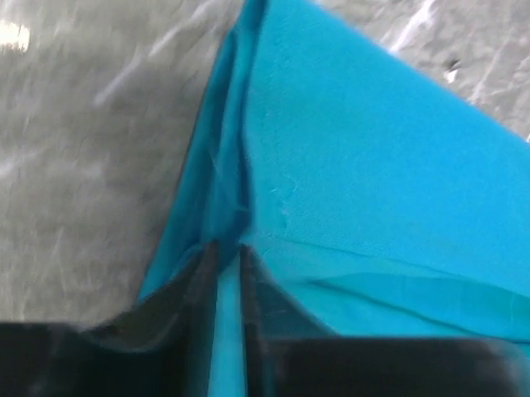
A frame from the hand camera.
[request] The teal cloth near (378,145) — how far ahead of the fingertips along the approach axis, in cm?
[reply] 9.1 centimeters.
